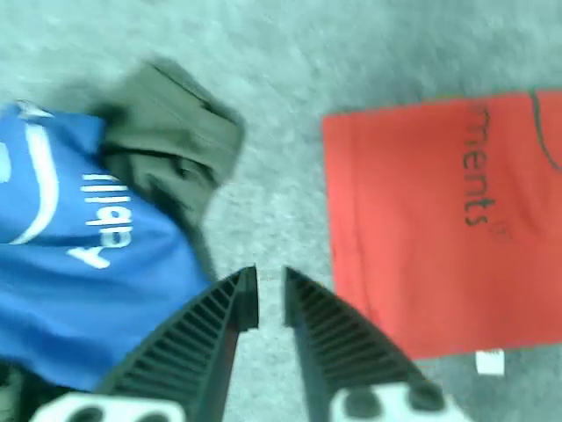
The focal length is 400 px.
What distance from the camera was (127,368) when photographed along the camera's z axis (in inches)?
3.34

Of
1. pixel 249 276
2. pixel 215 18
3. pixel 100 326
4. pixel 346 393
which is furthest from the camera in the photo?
pixel 215 18

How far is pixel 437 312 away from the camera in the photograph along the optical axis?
0.790 feet

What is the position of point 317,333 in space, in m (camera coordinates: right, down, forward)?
(0.009, 0.030, 0.097)

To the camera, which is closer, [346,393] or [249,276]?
[346,393]

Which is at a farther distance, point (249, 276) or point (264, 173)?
point (264, 173)

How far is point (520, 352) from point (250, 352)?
0.542 ft

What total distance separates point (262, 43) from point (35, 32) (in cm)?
13.8

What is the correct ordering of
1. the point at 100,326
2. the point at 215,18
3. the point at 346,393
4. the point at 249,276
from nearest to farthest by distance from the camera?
the point at 346,393, the point at 249,276, the point at 100,326, the point at 215,18

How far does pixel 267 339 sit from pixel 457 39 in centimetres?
20.9

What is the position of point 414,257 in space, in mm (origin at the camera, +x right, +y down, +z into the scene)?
(80, 27, 236)

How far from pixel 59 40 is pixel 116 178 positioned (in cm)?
9.7

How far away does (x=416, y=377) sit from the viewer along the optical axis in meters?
0.081

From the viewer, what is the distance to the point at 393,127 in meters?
0.228

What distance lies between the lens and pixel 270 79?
0.231 meters

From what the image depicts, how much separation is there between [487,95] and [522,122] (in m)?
0.025

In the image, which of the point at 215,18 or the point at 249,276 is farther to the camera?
the point at 215,18

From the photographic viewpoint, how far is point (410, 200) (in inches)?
9.09

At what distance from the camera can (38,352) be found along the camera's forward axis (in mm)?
195

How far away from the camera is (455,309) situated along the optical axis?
0.240 meters

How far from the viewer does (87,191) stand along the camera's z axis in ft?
0.662

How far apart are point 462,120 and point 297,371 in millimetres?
181

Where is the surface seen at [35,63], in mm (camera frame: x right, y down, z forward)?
(-148, -90, 240)
